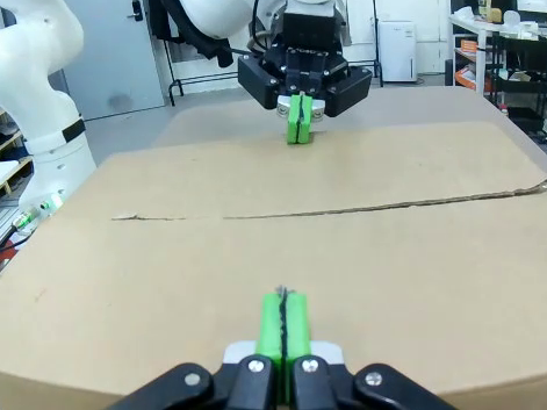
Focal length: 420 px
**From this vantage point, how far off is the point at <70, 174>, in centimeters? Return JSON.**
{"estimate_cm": 66.7}

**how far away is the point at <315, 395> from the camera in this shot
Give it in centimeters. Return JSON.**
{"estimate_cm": 9.3}

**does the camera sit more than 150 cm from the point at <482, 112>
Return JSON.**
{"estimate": false}

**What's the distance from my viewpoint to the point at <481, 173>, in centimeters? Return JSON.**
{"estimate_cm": 25.4}

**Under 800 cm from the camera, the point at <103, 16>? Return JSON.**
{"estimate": true}

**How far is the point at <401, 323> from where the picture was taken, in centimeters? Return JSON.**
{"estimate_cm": 15.9}

